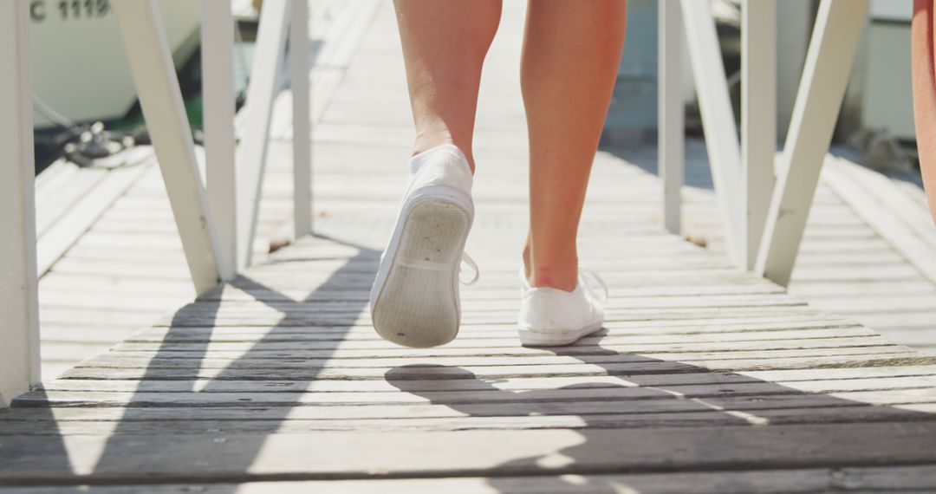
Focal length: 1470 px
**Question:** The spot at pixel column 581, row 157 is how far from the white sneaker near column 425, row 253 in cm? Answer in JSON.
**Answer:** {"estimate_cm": 26}

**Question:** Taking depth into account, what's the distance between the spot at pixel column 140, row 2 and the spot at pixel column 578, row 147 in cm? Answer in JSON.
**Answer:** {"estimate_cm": 67}

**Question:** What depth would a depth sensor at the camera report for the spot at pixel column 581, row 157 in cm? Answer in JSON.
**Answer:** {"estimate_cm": 170}

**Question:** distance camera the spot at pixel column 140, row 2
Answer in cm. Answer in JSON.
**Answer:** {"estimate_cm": 197}

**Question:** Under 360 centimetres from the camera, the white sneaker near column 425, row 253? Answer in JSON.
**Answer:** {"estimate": true}

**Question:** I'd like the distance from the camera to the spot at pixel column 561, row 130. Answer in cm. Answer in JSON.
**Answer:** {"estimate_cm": 168}

